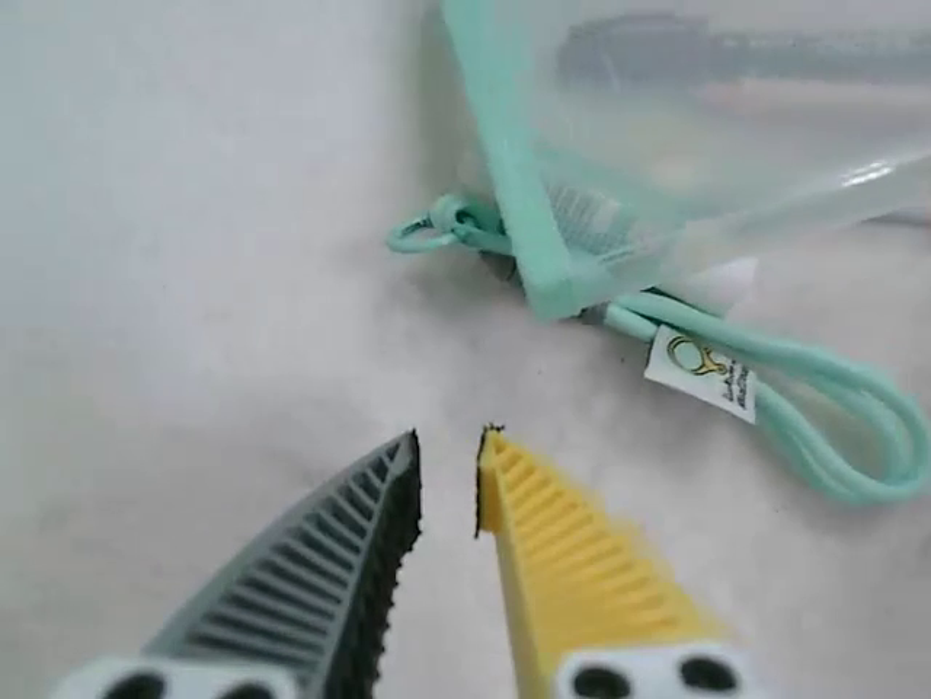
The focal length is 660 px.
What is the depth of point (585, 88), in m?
0.20
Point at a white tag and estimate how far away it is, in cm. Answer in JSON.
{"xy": [700, 376], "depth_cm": 17.3}
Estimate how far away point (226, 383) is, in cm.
20.6
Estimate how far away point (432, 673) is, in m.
0.19
